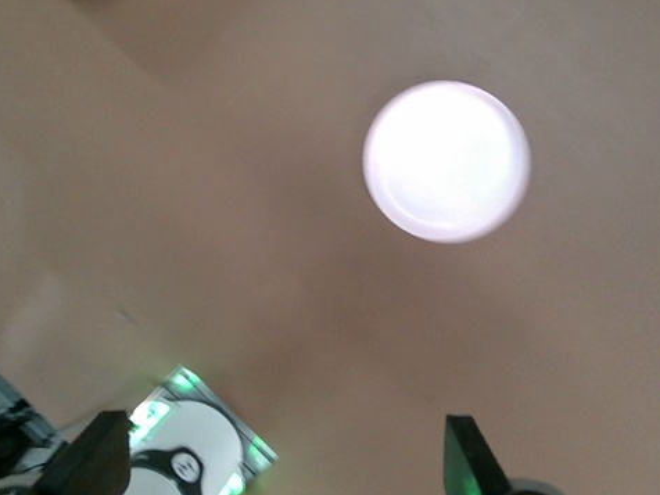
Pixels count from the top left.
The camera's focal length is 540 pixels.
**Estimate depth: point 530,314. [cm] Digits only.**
66.6

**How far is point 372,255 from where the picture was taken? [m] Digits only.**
0.694

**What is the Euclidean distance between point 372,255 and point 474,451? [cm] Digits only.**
56.9

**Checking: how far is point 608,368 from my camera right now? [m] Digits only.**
0.660

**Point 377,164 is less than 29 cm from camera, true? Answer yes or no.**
No.

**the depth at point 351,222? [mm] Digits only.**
690

